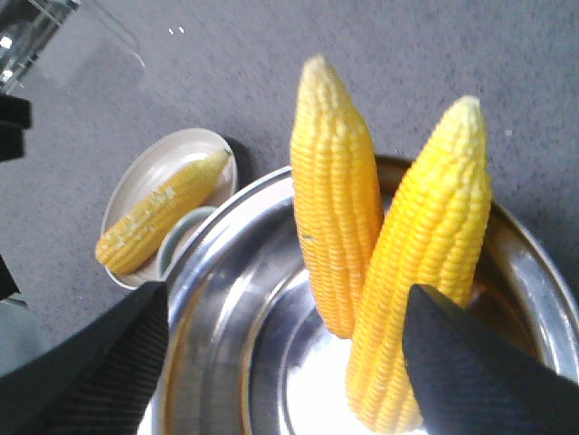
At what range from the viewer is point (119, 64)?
77.2 cm

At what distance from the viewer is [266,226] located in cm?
27.4

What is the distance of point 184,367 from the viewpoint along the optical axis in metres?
0.267

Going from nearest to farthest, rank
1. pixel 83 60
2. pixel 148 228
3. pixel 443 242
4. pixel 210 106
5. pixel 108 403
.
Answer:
pixel 108 403 < pixel 443 242 < pixel 148 228 < pixel 210 106 < pixel 83 60

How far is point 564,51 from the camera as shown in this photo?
36.3 centimetres

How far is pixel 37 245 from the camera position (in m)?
0.654

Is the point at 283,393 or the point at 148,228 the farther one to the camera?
the point at 148,228

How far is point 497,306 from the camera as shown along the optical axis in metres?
0.224

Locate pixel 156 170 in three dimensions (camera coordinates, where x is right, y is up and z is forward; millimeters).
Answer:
(-164, 40, 555)

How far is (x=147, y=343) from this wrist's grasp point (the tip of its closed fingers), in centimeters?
3.7

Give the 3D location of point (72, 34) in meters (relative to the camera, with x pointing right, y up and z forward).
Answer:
(-0.457, 0.357, 0.957)

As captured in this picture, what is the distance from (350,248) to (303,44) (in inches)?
14.96

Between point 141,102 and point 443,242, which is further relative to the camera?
point 141,102

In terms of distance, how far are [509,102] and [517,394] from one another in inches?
13.67

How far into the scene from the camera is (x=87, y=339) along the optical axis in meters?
0.085

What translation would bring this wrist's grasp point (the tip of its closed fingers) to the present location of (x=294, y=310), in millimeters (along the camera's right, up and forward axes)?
(4, -41, 177)

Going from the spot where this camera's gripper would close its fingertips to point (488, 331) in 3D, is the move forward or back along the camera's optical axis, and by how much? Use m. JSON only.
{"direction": "back", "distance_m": 0.027}

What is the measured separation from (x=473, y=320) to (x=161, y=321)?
7.3 centimetres

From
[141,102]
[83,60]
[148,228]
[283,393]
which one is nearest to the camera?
[283,393]

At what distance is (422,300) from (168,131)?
21.37 inches

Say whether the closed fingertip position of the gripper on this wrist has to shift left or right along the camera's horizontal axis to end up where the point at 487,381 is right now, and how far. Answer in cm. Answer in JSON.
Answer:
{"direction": "right", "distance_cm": 3.4}

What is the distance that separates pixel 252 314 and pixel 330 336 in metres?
0.052

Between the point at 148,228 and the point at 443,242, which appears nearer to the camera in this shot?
the point at 443,242

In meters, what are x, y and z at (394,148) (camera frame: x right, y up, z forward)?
(0.095, 0.049, 0.403)

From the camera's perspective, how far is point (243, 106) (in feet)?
1.773

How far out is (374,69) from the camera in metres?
0.459

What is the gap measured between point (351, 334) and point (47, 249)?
536 millimetres
